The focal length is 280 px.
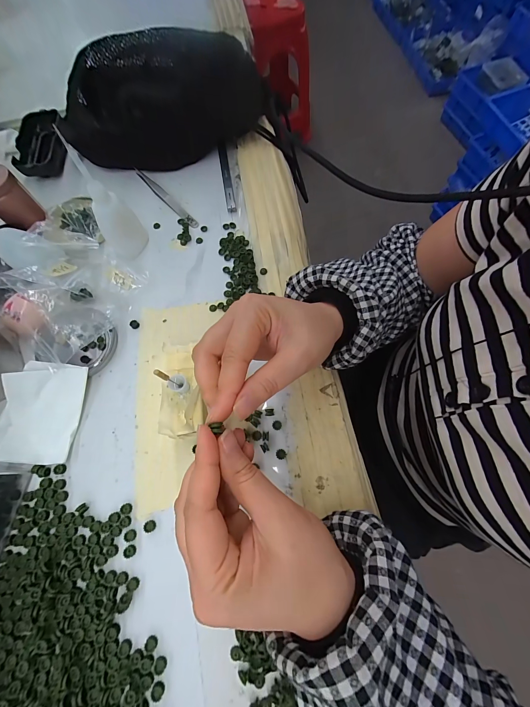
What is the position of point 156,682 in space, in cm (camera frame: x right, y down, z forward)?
(-7.8, 23.5, 19.8)

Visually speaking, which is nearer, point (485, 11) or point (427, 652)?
point (427, 652)

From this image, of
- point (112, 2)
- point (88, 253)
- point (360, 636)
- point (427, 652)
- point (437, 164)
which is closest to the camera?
point (360, 636)

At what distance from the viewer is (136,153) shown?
34.9 cm

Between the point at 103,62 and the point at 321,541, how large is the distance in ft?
1.700

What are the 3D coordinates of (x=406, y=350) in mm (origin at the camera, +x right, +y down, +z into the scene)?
(182, -3, 358)

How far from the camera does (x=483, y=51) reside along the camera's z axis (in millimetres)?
1491

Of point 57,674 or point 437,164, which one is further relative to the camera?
point 437,164

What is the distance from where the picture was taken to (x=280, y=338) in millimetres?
192

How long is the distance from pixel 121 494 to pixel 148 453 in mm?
38

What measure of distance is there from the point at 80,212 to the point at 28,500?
31.7 cm

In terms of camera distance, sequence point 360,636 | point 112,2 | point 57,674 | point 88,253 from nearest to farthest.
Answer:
1. point 360,636
2. point 57,674
3. point 88,253
4. point 112,2

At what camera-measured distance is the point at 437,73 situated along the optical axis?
5.187 ft

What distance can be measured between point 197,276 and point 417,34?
257.1 cm

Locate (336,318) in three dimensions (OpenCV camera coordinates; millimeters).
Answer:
(57, -28, 222)

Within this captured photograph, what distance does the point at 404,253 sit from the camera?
12.49 inches

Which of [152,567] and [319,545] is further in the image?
[152,567]

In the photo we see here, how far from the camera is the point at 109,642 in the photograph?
205 mm

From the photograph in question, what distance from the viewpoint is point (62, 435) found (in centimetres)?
25.7

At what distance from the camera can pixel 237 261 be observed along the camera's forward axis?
32.0 centimetres

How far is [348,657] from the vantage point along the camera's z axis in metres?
0.122

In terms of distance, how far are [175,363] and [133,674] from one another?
0.740 ft

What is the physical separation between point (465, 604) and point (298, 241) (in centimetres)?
119.4
